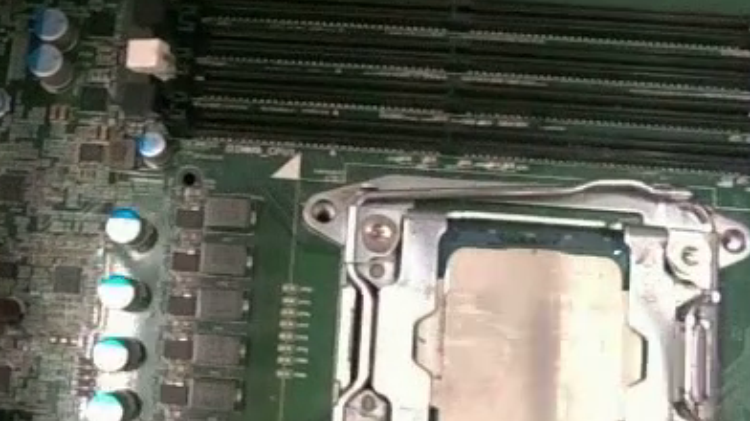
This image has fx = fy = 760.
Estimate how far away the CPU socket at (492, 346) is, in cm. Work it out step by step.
Actual size: about 8.4 cm
Endpoints: (337, 339), (715, 357)
Size in the image = sqrt((715 - 337)^2 + (357 - 339)^2) = 378 px
Depth = focal length * actual size / size in the image = 760 * 8.4 / 378 = 16.9 cm
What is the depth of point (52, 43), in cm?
18.0
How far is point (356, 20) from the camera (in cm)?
18.2
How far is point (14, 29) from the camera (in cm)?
18.8
